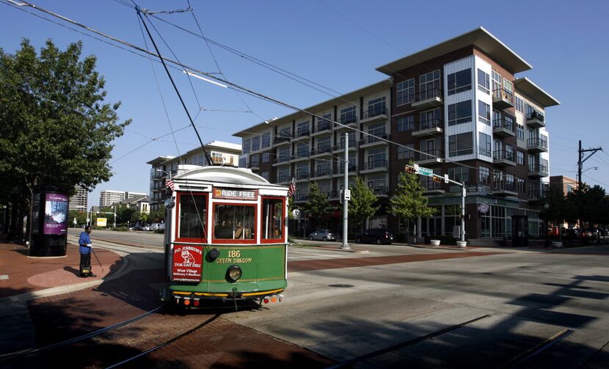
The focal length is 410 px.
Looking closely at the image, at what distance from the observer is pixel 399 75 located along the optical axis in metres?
48.3

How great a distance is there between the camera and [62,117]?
20328 millimetres

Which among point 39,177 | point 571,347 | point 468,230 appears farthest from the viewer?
point 468,230

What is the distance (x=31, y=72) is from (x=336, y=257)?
1836 cm

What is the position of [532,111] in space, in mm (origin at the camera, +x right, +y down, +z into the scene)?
(30397, -9790, 54938)

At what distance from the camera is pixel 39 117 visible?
20.4 m

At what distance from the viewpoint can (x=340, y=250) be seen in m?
28.8

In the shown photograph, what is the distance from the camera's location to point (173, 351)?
5.70 m

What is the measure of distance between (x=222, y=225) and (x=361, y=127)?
4742cm

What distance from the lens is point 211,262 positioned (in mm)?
7492

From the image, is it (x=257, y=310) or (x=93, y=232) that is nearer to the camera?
(x=257, y=310)

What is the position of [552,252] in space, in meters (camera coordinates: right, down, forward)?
(18.72, 5.16, 31.12)

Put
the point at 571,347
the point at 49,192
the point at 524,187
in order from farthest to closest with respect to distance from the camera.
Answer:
the point at 524,187 > the point at 49,192 > the point at 571,347

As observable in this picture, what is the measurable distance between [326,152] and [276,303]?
49.5 meters

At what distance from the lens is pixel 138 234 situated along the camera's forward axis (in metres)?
56.7

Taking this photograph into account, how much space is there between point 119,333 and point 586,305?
947 cm

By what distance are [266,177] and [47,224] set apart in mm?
53428

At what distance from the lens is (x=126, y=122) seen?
23500 millimetres

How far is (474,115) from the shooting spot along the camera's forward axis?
40969 mm

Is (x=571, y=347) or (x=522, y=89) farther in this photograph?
(x=522, y=89)

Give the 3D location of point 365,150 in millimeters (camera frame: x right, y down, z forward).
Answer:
(7914, -4455, 53188)

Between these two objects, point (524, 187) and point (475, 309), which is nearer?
point (475, 309)

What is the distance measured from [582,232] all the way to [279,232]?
161 feet
